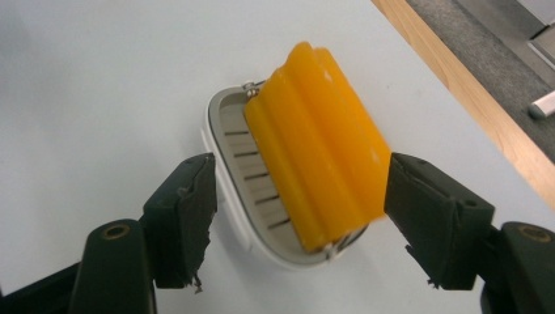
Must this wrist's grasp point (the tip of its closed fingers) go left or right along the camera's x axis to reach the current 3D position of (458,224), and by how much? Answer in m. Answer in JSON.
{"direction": "right", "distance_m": 0.035}

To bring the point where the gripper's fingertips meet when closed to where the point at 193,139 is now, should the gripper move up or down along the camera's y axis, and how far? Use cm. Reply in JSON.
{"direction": "up", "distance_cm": 2.3}

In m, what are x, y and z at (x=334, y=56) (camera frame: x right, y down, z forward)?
(0.056, -0.097, 0.272)

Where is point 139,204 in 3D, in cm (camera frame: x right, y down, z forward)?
(-9.9, 3.4, 20.5)

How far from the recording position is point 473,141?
0.253 m

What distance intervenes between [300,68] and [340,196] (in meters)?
0.087

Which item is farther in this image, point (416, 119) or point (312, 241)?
point (416, 119)

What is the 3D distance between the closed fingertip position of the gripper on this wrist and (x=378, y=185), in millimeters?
76

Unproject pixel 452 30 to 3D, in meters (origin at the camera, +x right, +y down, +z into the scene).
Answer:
(0.794, -0.574, 1.272)

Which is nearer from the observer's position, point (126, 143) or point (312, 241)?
point (312, 241)

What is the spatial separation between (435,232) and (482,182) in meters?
0.212

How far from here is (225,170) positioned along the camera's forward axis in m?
0.179

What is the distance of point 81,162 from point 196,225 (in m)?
0.182

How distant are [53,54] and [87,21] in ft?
0.142

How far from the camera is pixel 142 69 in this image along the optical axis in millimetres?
246

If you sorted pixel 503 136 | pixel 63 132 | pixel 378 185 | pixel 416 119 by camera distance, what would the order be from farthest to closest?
pixel 503 136 > pixel 416 119 > pixel 63 132 > pixel 378 185

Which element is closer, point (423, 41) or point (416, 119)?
point (416, 119)

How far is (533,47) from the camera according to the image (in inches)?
50.76

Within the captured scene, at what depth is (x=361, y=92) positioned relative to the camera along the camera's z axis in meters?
0.260

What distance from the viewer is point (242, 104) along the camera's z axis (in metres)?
0.216

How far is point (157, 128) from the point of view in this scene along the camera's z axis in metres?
0.228

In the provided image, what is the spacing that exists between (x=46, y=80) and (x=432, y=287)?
0.344 metres

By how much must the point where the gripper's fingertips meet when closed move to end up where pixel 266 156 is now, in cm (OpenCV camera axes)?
(-1.6, -0.9, 8.8)

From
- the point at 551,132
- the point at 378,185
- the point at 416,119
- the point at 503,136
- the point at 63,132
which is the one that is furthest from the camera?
the point at 551,132

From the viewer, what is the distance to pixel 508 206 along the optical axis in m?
0.235

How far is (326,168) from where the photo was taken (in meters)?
0.176

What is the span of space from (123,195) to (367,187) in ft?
0.558
